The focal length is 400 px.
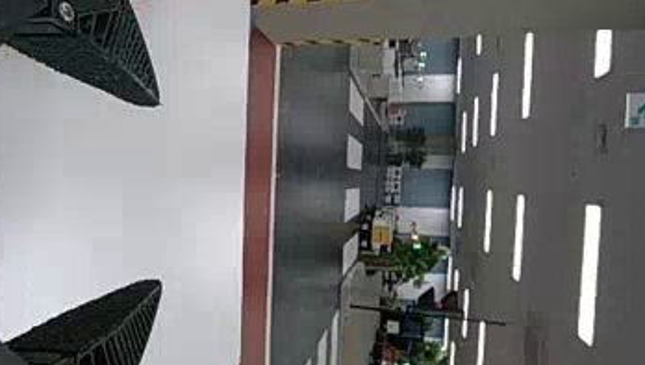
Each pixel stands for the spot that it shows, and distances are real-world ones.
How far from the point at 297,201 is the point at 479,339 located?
6.29 metres

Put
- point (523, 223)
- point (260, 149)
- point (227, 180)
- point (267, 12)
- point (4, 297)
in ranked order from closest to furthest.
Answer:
point (4, 297)
point (227, 180)
point (267, 12)
point (260, 149)
point (523, 223)

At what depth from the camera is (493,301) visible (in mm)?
7519

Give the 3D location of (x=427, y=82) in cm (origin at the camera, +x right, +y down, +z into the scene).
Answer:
(360.8, -345.3, 1404.8)

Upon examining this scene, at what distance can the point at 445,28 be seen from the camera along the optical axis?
261.2 cm

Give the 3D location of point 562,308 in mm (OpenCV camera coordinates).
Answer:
(2577, 1358, 4320)

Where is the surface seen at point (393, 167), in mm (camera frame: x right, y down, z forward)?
(2632, -540, 15015)

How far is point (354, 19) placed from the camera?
2518 mm

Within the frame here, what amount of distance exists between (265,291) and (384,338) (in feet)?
35.04

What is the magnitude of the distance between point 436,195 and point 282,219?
1190.3 centimetres

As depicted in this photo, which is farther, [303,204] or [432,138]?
[432,138]

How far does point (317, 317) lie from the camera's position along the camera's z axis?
496.6 cm

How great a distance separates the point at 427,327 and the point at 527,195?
803.4 centimetres

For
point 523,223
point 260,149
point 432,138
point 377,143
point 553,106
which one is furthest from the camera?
point 432,138

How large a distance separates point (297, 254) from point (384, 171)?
10825 mm

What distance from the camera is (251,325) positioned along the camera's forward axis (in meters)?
2.90

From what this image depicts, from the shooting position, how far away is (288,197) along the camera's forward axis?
368.8cm

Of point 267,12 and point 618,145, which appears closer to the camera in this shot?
point 267,12

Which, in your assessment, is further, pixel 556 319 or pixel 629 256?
pixel 556 319

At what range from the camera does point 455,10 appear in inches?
92.20

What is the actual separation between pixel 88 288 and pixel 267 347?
10.390 feet

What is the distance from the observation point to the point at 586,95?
3996 mm

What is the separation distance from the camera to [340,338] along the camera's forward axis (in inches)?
253.36
